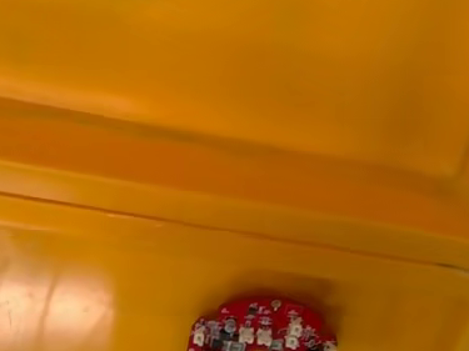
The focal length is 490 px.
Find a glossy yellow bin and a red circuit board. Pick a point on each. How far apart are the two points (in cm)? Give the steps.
Glossy yellow bin: at (15, 294), depth: about 29.2 cm
Red circuit board: at (243, 332), depth: about 29.3 cm
Difference across the image: about 13.8 cm
Depth difference = 29.3 - 29.2 = 0.1 cm
Straight-line distance = sqrt(difference across the image^2 + depth difference^2) = sqrt(13.8^2 + 0.1^2) = 13.8 cm
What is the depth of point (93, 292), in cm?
29.4
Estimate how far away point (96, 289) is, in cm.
29.4
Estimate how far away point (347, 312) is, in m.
0.308
